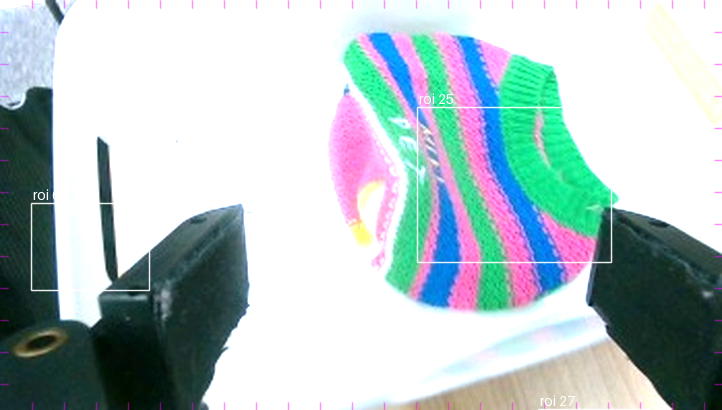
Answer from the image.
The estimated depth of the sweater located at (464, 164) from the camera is 244 millimetres.
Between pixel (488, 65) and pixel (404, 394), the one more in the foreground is pixel (404, 394).
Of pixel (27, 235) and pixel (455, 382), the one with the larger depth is pixel (27, 235).
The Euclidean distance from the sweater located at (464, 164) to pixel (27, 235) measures 259 millimetres.
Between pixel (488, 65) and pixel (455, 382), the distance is 193 millimetres.
